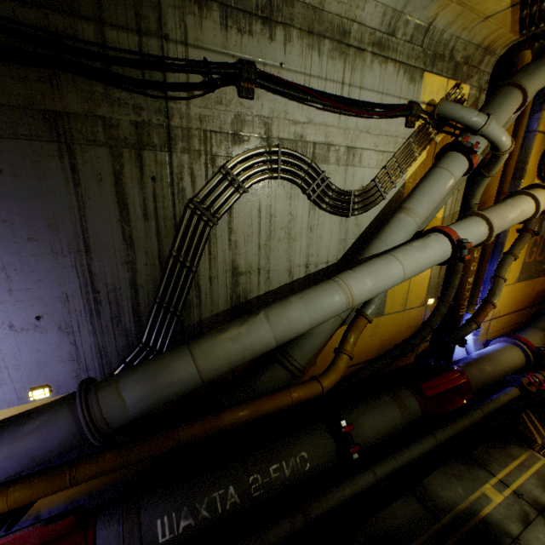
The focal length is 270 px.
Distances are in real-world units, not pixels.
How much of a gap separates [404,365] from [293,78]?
657 centimetres

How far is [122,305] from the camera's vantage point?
346 cm

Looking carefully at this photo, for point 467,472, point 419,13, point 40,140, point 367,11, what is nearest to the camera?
point 40,140

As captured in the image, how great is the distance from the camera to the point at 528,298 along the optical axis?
905cm

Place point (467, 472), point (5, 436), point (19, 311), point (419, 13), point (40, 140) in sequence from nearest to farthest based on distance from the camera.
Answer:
point (5, 436)
point (40, 140)
point (19, 311)
point (419, 13)
point (467, 472)

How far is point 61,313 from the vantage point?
3.19 m

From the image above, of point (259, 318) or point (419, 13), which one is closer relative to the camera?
point (259, 318)

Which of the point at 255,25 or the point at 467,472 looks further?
the point at 467,472

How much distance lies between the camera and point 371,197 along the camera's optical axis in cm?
473

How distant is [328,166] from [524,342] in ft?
23.9

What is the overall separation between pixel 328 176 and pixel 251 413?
11.8ft

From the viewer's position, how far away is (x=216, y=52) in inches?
124

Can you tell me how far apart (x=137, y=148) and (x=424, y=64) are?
4753 mm

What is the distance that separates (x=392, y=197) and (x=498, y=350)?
515 centimetres

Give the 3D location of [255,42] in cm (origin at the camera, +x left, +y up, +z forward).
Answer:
(21, 279, 330)

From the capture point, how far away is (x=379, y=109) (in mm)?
4309

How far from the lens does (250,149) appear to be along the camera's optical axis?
3598mm

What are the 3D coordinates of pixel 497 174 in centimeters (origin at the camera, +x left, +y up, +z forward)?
(-484, 211, 585)

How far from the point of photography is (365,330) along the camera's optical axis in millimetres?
5754

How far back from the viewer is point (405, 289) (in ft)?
19.6

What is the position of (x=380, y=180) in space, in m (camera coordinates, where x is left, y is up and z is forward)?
(-1.87, 1.60, 4.72)

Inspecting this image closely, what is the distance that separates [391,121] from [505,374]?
644cm

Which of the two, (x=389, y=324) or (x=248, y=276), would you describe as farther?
(x=389, y=324)
